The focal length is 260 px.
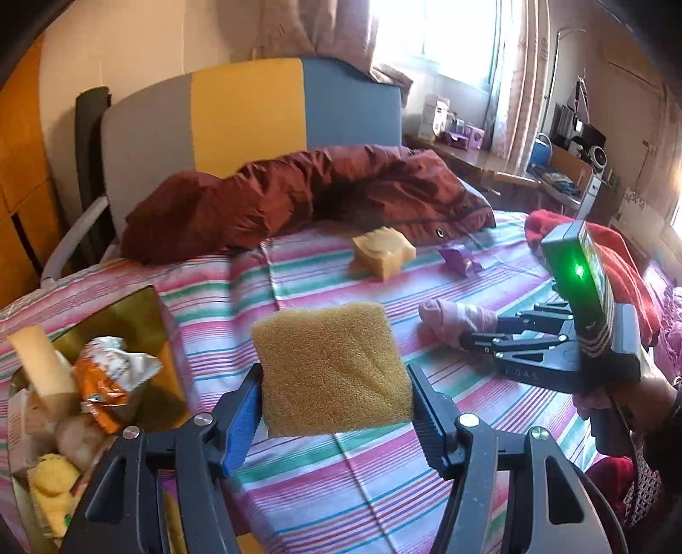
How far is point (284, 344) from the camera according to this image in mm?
105

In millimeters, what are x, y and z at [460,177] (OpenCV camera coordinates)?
(488, -468, 859)

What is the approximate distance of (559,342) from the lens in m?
0.148

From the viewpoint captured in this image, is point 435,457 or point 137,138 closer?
point 435,457

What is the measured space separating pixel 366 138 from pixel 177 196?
2.507 feet

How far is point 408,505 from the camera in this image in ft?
0.483

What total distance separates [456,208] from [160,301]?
0.478 metres

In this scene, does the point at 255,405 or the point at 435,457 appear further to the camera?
the point at 255,405

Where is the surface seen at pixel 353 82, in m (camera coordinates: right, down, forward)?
(0.064, -0.764, 0.693)

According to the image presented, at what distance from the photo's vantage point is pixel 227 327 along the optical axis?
0.268m

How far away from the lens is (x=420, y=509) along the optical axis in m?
0.144

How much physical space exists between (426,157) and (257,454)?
0.500 m

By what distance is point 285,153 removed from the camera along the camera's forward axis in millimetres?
773

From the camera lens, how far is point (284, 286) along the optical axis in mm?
308

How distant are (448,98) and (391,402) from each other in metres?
1.554

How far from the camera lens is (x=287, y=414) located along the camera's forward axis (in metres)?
0.092

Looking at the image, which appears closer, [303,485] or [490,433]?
[490,433]

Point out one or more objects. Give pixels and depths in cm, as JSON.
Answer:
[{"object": "striped bedsheet", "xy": [384, 482], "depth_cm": 16.3}, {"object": "dark-red open box", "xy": [124, 320], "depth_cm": 22.3}, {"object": "yellow sponge block", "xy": [333, 369], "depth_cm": 10.1}]
